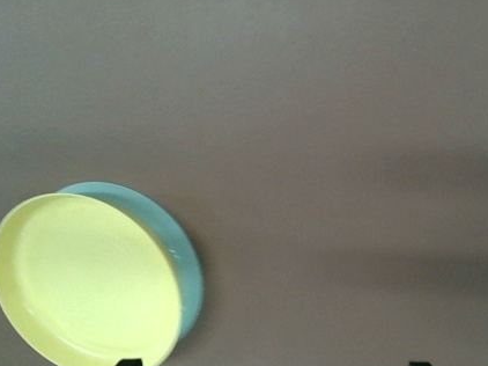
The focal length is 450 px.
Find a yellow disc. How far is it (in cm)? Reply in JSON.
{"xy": [84, 283], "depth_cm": 40.9}
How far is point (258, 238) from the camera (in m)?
0.400
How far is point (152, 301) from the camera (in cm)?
39.6
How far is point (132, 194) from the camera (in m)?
0.400
